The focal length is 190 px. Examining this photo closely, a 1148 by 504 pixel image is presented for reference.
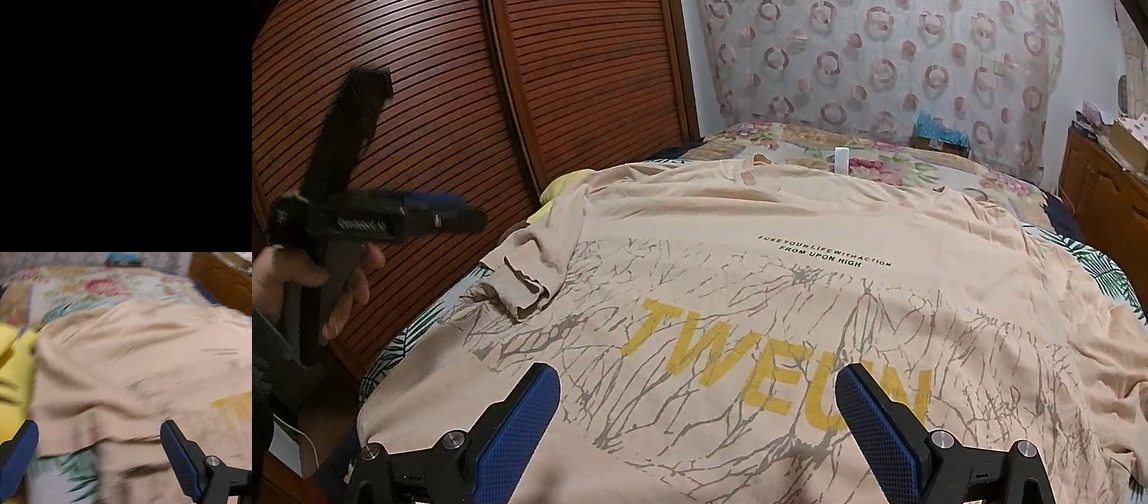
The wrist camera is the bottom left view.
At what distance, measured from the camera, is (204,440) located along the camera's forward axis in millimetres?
184

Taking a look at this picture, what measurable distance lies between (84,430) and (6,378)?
0.846 feet

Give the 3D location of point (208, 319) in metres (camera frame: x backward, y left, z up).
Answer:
(-0.365, -0.183, 0.123)

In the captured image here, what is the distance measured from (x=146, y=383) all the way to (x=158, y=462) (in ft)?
0.30

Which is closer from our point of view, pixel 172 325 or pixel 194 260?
pixel 172 325

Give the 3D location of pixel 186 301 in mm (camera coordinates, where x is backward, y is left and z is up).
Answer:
(-1056, -385, 464)

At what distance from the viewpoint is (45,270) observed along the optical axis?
102.4 cm

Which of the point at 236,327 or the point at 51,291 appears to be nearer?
the point at 236,327

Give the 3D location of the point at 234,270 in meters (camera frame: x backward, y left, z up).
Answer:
(-1.338, -1.070, 0.989)

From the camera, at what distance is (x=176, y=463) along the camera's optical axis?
87 mm

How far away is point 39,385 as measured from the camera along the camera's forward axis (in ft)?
0.65

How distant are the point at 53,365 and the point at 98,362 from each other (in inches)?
2.17

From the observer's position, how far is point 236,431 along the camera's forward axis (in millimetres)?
198

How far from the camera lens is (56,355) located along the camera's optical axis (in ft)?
0.74

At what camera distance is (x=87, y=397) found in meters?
0.19

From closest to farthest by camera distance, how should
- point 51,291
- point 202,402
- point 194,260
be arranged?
point 202,402
point 51,291
point 194,260

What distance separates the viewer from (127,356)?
0.24 metres

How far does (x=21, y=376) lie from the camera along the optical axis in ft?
1.19

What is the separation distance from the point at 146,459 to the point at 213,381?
0.483ft

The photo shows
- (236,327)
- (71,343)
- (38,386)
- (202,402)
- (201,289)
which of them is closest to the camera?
(38,386)

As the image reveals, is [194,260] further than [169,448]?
Yes

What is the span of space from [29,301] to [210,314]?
0.76 metres

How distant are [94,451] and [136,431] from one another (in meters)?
0.04
